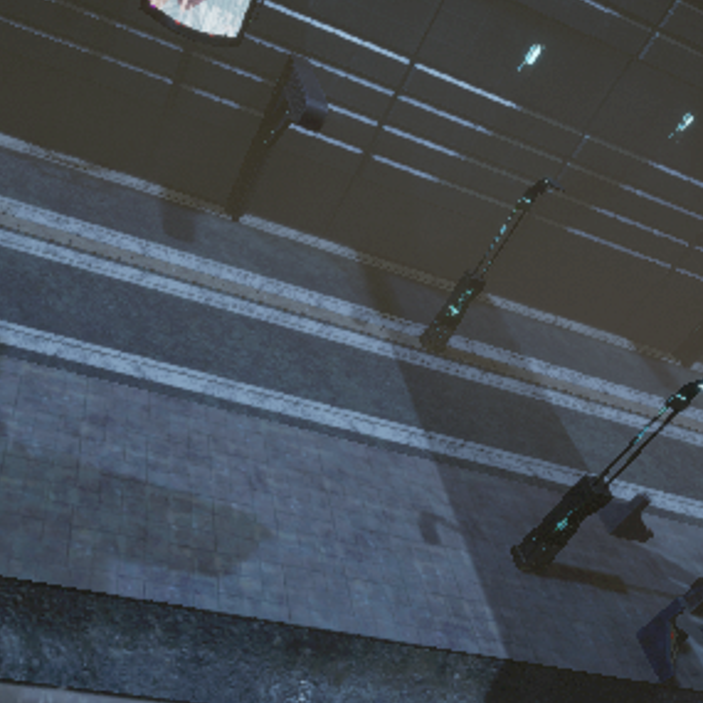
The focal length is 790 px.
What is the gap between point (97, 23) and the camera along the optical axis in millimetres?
20116

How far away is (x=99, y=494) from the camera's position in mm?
12991

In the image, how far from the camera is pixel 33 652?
11.1 metres

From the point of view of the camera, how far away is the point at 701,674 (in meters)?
16.9

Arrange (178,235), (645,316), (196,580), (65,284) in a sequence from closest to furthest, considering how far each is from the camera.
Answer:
(196,580), (65,284), (178,235), (645,316)

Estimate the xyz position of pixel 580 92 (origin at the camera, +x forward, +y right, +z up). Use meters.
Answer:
(24.41, 6.52, 7.57)

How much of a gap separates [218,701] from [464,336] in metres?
14.7

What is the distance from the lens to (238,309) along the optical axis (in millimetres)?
19761

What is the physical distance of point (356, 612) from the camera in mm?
13722

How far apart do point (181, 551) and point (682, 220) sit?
70.4ft

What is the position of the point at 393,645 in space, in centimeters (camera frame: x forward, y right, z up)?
(1372, 64, -508)

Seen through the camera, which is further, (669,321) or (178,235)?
(669,321)

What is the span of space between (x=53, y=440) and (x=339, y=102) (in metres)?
13.7

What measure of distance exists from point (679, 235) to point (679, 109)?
4508 mm

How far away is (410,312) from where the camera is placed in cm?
2417

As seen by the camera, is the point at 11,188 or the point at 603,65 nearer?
the point at 11,188

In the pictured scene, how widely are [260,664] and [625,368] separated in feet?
63.5

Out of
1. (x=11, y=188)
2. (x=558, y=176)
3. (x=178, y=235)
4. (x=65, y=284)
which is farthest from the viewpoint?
(x=558, y=176)

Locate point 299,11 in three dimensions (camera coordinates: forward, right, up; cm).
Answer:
(2148, -153, 916)

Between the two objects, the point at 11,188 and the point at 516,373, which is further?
the point at 516,373

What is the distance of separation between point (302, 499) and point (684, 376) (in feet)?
64.6

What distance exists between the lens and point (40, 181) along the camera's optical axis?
20.3m

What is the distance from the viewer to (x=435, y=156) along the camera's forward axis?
24465mm
